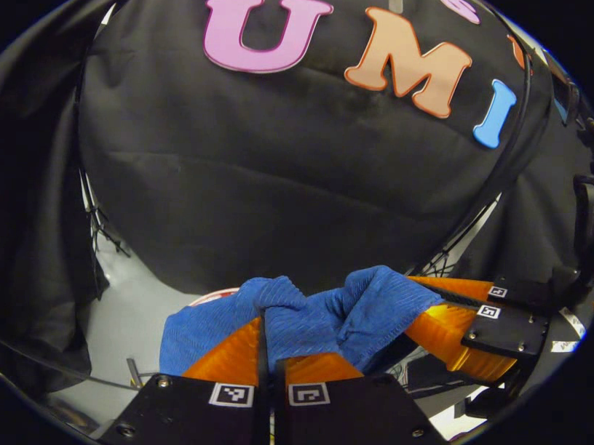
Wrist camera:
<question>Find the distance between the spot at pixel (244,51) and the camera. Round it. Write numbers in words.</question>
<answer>Thirty-four centimetres</answer>
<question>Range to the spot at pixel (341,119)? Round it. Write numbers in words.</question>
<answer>Forty-seven centimetres</answer>
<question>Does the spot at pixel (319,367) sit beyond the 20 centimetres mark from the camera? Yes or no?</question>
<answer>No</answer>
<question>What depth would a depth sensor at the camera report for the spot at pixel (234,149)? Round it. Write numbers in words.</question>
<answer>Forty-eight centimetres</answer>
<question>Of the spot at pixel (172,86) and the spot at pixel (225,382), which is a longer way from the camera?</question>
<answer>The spot at pixel (172,86)</answer>
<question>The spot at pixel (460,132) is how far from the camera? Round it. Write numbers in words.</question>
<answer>Forty-six centimetres</answer>
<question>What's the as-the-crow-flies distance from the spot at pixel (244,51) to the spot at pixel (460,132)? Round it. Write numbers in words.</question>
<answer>Fifty-six centimetres</answer>
